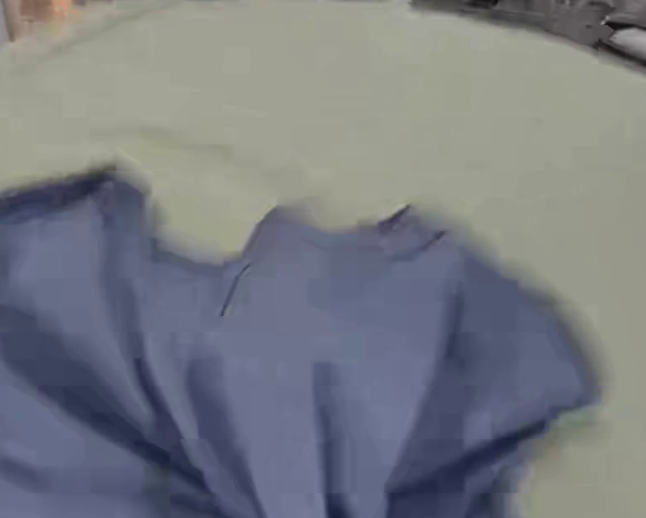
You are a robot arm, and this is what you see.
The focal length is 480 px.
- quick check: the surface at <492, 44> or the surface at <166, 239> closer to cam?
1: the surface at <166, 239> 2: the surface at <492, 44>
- 1: the surface at <166, 239>
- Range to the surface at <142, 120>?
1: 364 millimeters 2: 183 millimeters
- 1: 364 millimeters
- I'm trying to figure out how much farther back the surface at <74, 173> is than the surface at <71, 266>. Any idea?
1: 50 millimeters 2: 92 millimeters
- 2: 92 millimeters
